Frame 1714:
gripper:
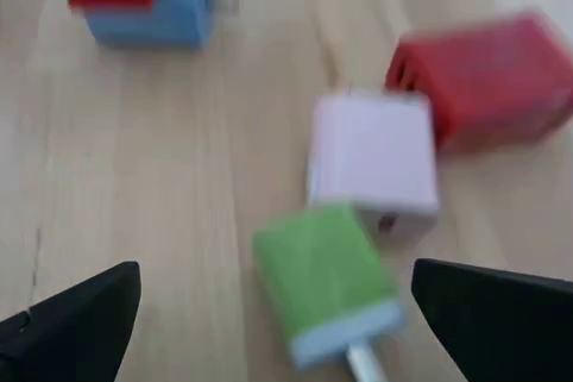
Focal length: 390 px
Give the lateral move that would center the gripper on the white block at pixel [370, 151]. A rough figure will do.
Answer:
Best guess: 1 inch right.
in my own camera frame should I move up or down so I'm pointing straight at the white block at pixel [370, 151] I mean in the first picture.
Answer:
Direction: up.
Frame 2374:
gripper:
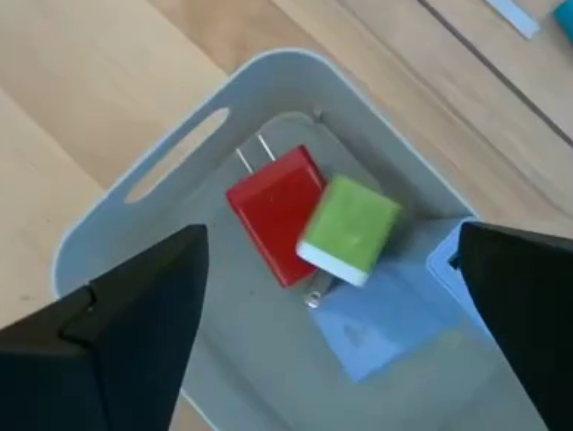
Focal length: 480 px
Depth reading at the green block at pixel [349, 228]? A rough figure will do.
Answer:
About 8 inches from the camera.
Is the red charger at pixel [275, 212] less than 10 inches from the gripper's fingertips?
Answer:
yes
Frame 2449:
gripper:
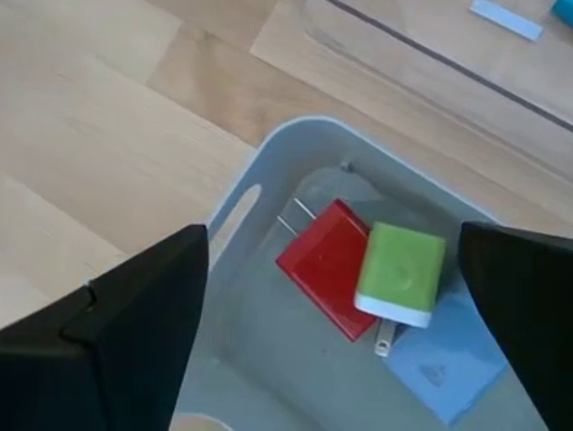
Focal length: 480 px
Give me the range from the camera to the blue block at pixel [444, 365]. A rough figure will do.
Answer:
9 inches, roughly.
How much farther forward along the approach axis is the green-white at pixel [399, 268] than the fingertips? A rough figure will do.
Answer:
3 inches.
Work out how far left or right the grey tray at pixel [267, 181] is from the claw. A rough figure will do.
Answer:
It's 1 inch left.
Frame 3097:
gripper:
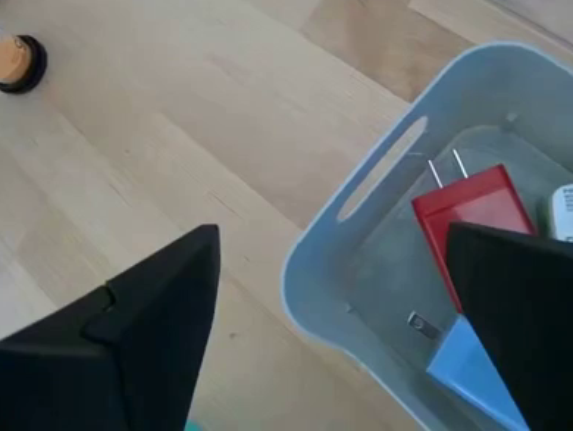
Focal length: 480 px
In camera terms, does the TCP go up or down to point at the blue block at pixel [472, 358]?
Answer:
Shift down, then it points at the blue block at pixel [472, 358].
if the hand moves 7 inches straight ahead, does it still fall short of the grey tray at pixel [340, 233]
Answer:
no
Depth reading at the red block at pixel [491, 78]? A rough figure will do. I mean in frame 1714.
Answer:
Estimated at 5 inches.
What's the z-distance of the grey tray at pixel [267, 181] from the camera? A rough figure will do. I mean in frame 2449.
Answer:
The depth is 9 inches.
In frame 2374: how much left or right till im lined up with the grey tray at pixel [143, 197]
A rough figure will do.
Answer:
Probably 3 inches left.
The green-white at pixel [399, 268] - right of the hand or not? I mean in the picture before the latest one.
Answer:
yes
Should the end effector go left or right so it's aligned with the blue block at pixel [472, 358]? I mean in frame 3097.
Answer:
Right for the blue block at pixel [472, 358].
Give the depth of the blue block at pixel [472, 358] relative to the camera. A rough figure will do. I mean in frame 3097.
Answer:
About 7 inches.
